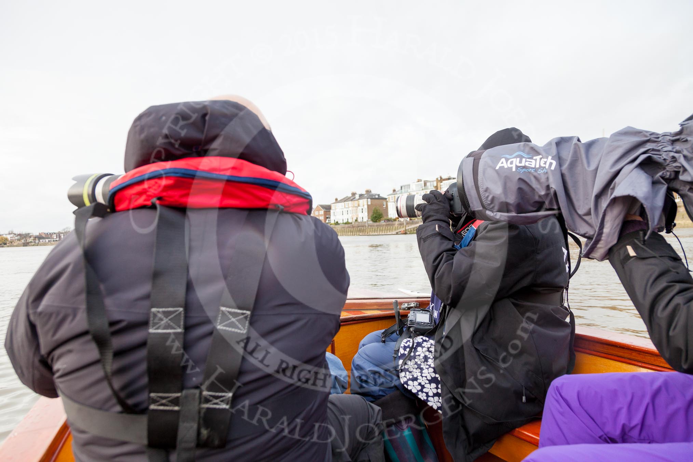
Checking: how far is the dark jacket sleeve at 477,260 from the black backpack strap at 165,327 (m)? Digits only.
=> 0.846
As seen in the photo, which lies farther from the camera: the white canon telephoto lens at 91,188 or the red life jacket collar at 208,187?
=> white canon telephoto lens
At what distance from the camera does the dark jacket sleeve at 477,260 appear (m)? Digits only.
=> 1.246
